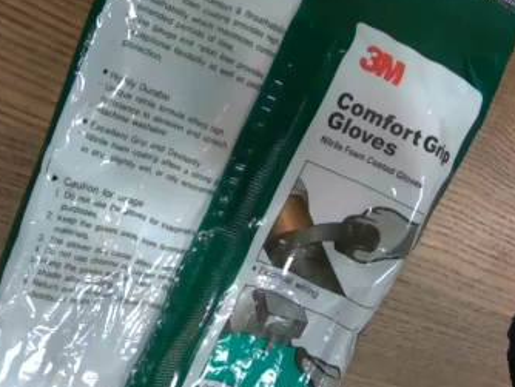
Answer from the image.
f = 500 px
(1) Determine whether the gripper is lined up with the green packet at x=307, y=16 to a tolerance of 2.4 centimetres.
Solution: no
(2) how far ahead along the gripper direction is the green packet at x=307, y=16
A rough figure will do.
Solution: 8 centimetres
